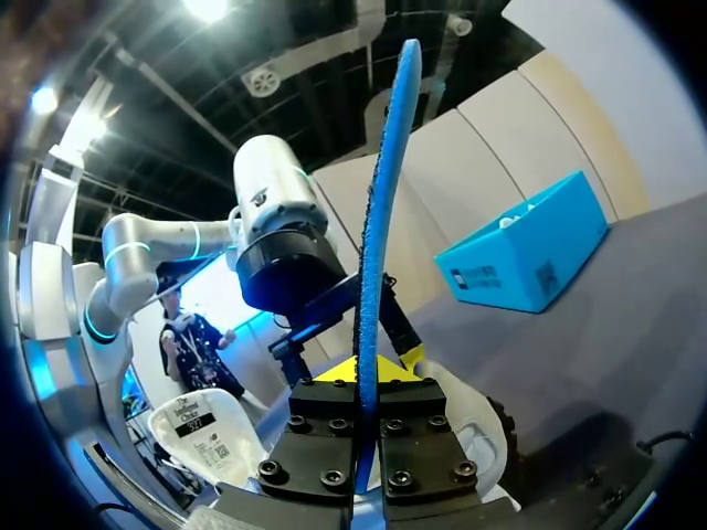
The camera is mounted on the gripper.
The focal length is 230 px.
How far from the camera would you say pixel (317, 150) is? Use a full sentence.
The z-distance from the camera to pixel (317, 150) is 16.0 ft.
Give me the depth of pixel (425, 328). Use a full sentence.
Pixel (425, 328) sits 1.9 ft from the camera.
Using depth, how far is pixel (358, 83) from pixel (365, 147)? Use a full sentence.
The real-world distance between pixel (358, 83) and pixel (365, 147) is approximately 5.9 ft.
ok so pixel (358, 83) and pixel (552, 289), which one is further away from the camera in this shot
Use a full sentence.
Given pixel (358, 83) and pixel (552, 289), the farther one from the lens is pixel (358, 83).
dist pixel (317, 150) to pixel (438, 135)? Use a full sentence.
Taking depth into account, pixel (317, 150) and pixel (438, 135) are 13.1 ft apart.
